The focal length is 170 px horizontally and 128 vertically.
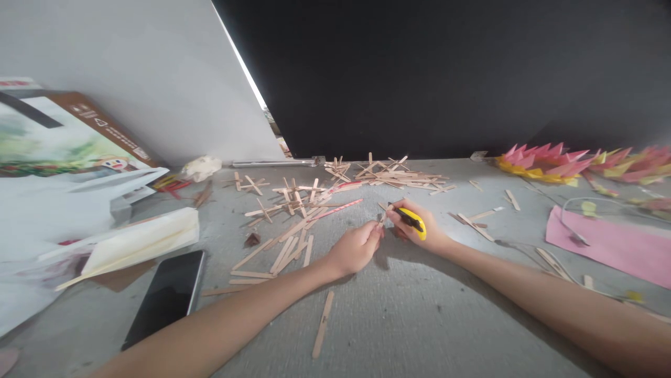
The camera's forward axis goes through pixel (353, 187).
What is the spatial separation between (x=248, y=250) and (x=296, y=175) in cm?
31.8

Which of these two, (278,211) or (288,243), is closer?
(288,243)

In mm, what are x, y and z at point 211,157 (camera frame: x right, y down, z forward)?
(-497, -142, 584)

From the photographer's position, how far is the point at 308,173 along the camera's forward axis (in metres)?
0.571

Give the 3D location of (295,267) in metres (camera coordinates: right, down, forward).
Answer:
(-0.112, 0.205, 0.322)

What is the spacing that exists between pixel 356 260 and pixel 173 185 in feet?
2.304

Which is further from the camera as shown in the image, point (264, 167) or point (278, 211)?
point (264, 167)

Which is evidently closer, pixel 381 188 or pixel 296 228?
pixel 296 228

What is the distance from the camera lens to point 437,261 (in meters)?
0.315

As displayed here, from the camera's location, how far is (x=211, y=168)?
23.20 inches

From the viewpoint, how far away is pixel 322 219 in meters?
0.410

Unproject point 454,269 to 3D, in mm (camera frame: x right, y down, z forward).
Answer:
(186, 199, 305)

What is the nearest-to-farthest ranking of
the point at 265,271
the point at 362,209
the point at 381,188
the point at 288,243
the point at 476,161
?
the point at 265,271 < the point at 288,243 < the point at 362,209 < the point at 381,188 < the point at 476,161

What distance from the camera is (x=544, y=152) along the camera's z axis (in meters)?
0.527

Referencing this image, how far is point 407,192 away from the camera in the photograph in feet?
1.556

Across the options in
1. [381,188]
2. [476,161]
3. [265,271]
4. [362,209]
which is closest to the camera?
[265,271]

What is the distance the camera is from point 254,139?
0.544 metres

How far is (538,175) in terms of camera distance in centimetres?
48.8

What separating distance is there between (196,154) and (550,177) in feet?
3.712

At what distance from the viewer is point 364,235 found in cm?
29.5

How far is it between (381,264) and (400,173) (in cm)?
34.6

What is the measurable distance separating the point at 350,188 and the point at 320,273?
0.299 metres

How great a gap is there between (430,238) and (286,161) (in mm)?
540
